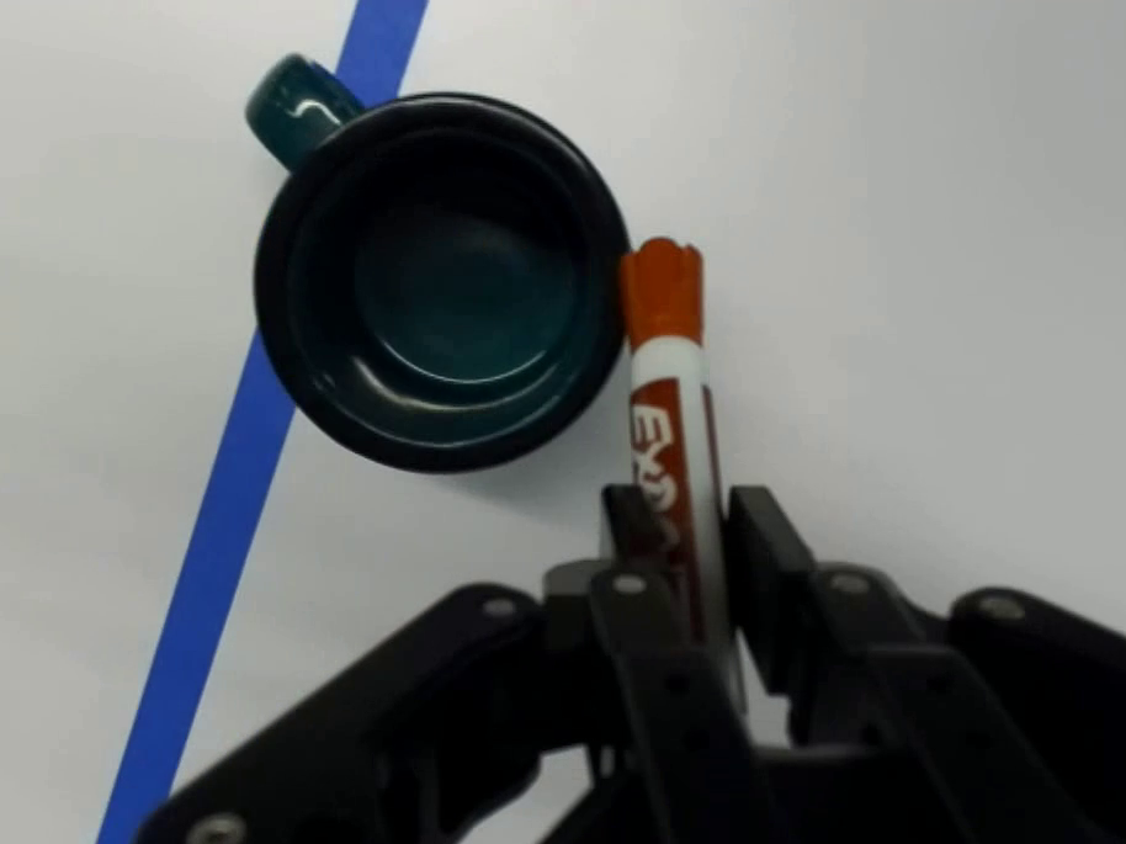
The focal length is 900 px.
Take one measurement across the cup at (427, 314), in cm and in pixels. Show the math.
Actual span: about 9.6 cm
Opposite edges: (417, 469), (442, 94)
Apparent span = sqrt((442 - 417)^2 + (469 - 94)^2) = 376 px
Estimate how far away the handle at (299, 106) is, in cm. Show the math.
Actual span: about 3.0 cm
Opposite edges: (263, 143), (332, 74)
Apparent span = sqrt((332 - 263)^2 + (143 - 74)^2) = 98 px
Distance from the camera = focal length * actual span / apparent span = 900 * 3.0 / 98 = 27.6 cm
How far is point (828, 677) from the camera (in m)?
0.11
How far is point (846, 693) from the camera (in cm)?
10.4
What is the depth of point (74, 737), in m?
0.38
